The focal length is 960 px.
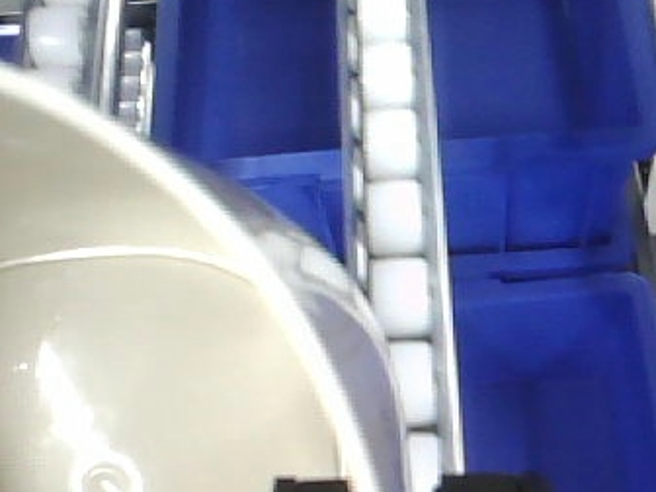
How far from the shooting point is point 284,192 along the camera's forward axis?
26.70 inches

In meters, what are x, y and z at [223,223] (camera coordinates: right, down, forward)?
(-0.011, -0.002, 0.106)

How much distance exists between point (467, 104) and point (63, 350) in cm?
67.0

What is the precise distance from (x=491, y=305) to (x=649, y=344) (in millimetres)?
123

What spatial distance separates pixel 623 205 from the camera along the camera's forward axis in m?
0.749

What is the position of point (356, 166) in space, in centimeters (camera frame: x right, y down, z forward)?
(1.2, -3.3, 40.3)

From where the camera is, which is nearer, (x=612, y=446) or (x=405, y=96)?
(x=405, y=96)

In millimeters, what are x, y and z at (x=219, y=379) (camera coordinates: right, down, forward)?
(-20, 25, 181)

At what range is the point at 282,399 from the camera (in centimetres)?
17.7

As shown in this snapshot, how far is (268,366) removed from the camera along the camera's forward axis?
6.98 inches

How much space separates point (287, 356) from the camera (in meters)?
0.175

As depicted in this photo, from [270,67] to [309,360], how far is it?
780 millimetres

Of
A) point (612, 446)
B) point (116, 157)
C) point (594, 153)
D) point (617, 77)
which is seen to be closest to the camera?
point (116, 157)

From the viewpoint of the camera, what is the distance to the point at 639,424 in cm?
73.2

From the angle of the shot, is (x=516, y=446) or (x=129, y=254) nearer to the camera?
(x=129, y=254)

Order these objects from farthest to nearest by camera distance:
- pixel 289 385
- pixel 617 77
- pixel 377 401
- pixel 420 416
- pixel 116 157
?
pixel 617 77 → pixel 420 416 → pixel 289 385 → pixel 116 157 → pixel 377 401

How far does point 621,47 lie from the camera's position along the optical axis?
2.306ft

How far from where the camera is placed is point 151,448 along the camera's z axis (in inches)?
7.30

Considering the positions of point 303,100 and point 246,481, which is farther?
point 303,100

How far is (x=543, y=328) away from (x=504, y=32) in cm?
26.7

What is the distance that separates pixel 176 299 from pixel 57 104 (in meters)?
0.068

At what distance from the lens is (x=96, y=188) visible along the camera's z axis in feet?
0.510

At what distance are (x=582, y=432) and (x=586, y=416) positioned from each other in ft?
0.046
